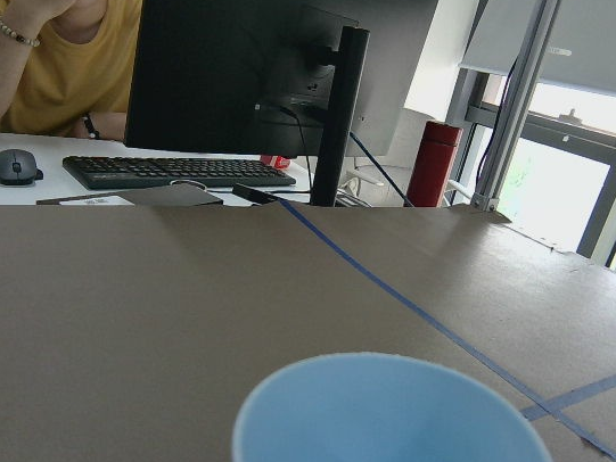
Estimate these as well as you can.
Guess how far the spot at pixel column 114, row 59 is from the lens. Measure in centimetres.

117.0 cm

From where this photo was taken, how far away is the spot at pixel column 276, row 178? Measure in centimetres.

112.1 cm

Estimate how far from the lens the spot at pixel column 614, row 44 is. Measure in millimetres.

1878 mm

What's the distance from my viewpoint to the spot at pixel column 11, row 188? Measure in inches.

32.2 in

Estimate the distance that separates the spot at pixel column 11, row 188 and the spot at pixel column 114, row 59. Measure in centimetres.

47.0 cm

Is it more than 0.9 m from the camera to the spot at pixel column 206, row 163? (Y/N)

Y

